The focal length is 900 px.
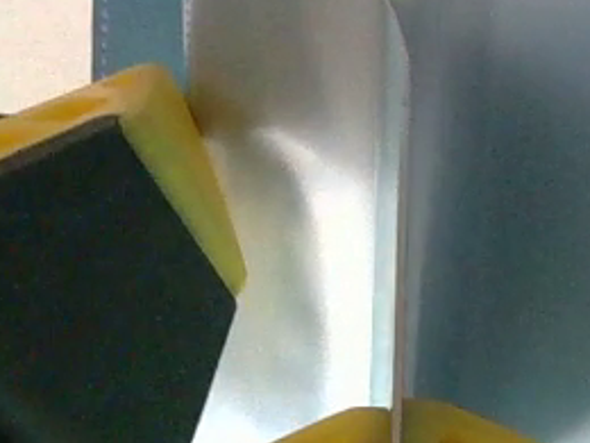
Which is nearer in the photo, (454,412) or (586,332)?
(454,412)

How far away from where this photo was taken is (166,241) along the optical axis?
0.126 m

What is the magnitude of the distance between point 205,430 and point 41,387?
0.064 meters

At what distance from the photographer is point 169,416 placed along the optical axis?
127mm

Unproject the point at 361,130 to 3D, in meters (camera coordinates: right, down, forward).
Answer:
(0.010, -0.014, 0.135)

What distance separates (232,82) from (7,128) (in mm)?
40

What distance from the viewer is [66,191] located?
112mm

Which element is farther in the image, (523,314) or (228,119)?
(228,119)

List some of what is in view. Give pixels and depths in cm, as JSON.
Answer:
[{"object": "thin pale sheet", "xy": [391, 207], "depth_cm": 13.4}]

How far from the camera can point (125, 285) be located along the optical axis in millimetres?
120

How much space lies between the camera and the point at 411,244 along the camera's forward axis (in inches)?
5.24

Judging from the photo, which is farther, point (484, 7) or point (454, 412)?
point (484, 7)

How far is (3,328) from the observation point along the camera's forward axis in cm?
10.6

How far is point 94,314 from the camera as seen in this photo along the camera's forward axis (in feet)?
0.381

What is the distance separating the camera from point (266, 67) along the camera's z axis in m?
0.146

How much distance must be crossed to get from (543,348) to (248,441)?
62 millimetres

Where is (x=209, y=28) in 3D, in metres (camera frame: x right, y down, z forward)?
(-0.014, -0.033, 0.153)
